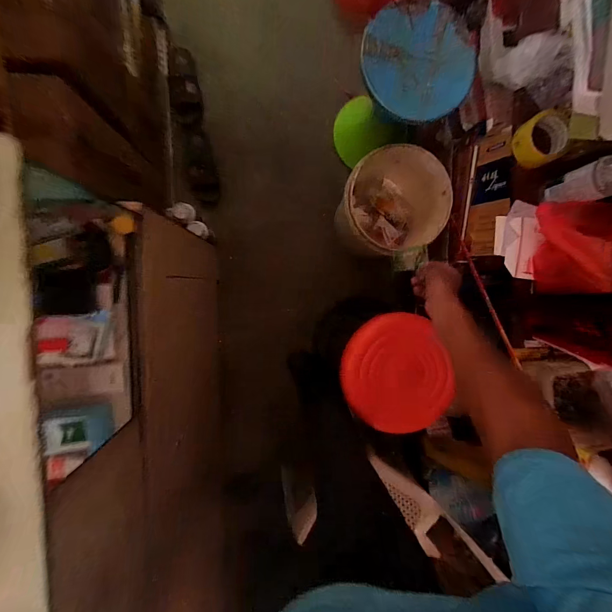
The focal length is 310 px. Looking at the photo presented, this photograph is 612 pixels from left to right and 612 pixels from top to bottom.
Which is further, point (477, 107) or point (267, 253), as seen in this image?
point (267, 253)

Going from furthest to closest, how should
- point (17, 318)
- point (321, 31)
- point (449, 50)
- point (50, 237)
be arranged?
point (321, 31) → point (449, 50) → point (50, 237) → point (17, 318)

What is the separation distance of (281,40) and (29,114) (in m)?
0.870

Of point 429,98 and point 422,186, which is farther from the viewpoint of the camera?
point 422,186

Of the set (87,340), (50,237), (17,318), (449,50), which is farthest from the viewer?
(449,50)

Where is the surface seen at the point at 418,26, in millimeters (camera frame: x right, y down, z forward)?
(279, -695, 775)

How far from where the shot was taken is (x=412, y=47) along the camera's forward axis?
2.585ft

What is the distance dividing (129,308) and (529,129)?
0.822 meters

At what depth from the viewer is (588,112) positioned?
0.517 m

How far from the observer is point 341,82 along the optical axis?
112.2 centimetres

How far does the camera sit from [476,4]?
83.8cm

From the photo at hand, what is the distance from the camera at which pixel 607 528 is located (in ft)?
0.738

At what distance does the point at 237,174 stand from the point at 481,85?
0.827m

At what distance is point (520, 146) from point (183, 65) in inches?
42.92

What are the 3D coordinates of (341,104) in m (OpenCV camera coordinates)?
(0.133, -0.749, 1.155)

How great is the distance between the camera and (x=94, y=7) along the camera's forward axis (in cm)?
84.4

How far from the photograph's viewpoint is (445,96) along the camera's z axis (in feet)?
2.602

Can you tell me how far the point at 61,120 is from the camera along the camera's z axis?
2.030 ft

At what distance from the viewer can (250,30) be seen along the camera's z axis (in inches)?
41.45

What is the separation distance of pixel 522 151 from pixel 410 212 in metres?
0.397

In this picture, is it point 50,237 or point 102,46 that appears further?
point 102,46

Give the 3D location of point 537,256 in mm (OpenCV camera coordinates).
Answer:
(460, -99, 619)

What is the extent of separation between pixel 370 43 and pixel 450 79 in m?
0.222
